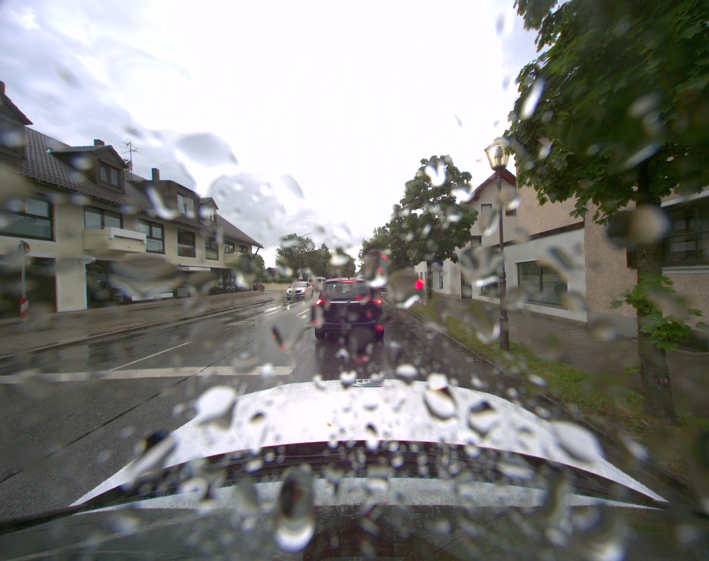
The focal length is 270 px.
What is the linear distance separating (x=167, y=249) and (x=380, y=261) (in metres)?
34.4

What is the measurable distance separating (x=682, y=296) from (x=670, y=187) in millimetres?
4702

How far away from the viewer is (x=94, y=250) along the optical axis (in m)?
14.5

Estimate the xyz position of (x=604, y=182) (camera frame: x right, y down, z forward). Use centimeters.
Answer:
(246, -96, 266)

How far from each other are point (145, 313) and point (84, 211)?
6.28 metres

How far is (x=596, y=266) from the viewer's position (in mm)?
7037

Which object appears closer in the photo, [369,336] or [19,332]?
[369,336]

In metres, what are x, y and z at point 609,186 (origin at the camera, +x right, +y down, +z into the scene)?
(2.54, -0.92, 2.69)

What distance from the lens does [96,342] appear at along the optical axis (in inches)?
320

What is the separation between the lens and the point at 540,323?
320 inches

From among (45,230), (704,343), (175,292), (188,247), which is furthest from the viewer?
(188,247)

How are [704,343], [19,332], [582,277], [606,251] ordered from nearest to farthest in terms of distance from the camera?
[704,343], [606,251], [582,277], [19,332]

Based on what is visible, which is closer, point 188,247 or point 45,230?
point 45,230

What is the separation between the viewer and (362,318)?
635 cm

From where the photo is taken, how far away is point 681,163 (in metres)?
2.19

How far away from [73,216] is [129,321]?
7.27m

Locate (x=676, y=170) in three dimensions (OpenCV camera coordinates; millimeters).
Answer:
(2585, -869, 2166)

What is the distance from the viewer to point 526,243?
10199mm

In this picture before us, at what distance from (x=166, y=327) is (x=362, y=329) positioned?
8686 mm

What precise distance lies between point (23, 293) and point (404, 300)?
18.4m

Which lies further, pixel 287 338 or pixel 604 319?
pixel 604 319

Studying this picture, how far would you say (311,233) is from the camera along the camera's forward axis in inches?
1918

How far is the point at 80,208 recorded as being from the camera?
13888 mm
